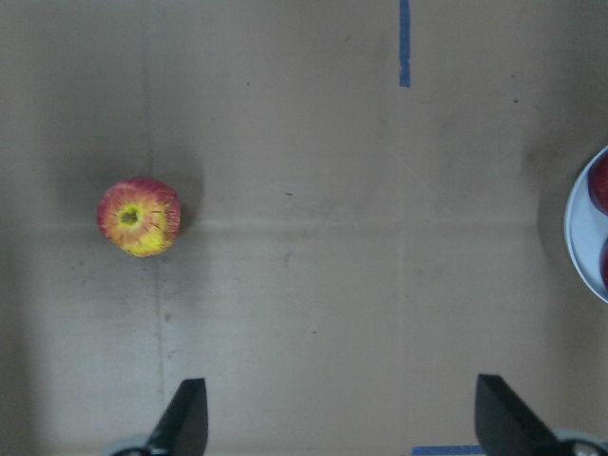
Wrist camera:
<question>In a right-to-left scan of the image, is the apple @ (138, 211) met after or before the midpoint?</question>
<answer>after</answer>
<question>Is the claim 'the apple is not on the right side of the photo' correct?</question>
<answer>yes</answer>
